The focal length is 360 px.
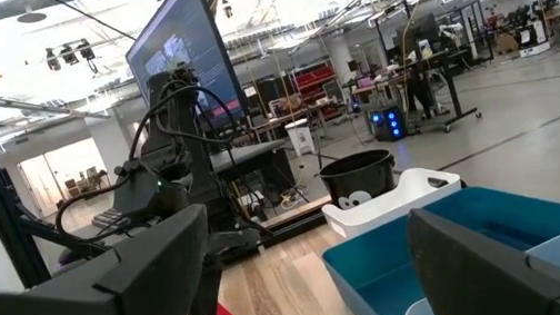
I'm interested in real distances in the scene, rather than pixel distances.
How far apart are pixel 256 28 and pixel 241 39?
25.2 cm

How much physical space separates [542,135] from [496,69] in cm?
297.3

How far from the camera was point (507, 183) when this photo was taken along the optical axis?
2734 mm

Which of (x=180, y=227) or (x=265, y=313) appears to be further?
(x=265, y=313)

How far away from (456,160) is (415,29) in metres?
2.275

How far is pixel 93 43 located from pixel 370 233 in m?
4.859

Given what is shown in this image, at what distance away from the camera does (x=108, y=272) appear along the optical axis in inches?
2.55

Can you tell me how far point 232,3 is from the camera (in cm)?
480.5

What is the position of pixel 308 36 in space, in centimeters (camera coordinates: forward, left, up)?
(514.9, -39.9, 171.5)

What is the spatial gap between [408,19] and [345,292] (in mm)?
5250

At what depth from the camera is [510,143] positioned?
11.688 ft

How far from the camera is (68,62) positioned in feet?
14.304

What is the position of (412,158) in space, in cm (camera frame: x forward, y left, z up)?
(406.0, -147.9, -1.3)

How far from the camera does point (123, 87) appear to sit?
15.422ft

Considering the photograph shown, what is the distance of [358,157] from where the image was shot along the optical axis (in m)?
0.779

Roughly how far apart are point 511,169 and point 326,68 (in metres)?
3.048

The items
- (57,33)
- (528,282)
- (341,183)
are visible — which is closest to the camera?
(528,282)

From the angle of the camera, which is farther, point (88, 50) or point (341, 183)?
point (88, 50)

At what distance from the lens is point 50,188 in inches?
180.89

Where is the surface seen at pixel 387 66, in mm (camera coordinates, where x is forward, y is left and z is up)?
(5321, -1565, 1330)

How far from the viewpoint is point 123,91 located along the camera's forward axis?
4713mm

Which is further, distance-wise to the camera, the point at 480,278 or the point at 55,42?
the point at 55,42

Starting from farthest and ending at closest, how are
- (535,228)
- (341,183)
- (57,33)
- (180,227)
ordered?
(57,33) → (341,183) → (535,228) → (180,227)
